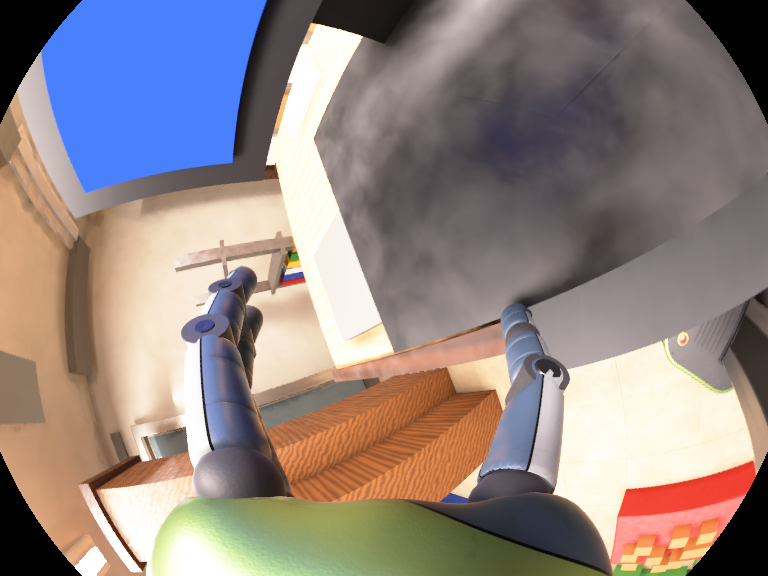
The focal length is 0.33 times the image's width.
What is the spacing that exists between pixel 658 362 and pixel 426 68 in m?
1.384

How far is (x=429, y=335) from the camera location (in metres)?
0.196

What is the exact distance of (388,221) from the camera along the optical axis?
0.208 meters

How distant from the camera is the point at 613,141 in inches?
2.55

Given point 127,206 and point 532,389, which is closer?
point 532,389

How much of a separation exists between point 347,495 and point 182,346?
7.037 ft

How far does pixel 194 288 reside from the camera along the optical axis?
2.131m

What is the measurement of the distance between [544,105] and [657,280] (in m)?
0.150

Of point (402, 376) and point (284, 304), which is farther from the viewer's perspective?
point (284, 304)

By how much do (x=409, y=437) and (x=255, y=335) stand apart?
142.6 cm

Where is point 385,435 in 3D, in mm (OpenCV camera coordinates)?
(9, 904, 1360)

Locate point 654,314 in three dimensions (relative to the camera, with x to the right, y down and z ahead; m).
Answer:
(0.205, 0.020, 0.110)

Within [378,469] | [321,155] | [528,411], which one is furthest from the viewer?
[378,469]

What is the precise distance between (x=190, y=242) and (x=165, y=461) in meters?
2.254

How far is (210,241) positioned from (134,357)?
155.7cm

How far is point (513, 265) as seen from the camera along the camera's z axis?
12.7 cm

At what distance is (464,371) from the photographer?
5.375ft

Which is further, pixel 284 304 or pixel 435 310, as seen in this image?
pixel 284 304

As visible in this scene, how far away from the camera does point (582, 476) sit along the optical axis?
0.894 meters

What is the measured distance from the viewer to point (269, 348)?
2345 mm

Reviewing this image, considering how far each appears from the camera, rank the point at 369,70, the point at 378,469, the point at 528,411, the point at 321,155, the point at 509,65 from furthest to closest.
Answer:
1. the point at 378,469
2. the point at 321,155
3. the point at 369,70
4. the point at 509,65
5. the point at 528,411

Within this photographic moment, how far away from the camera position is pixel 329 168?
27.6 centimetres

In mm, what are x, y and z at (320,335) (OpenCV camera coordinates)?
(-698, 522, 2672)
